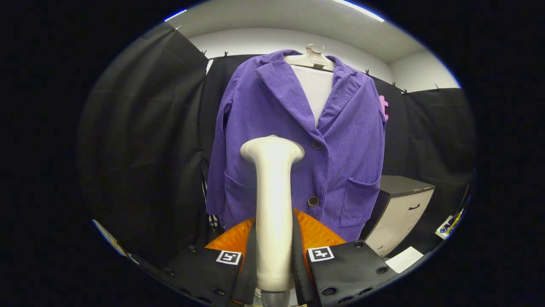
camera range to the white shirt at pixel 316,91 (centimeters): 27.5
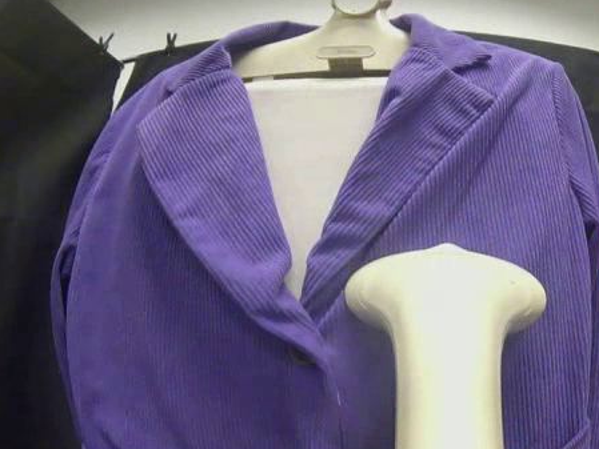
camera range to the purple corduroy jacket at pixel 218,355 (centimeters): 25.5
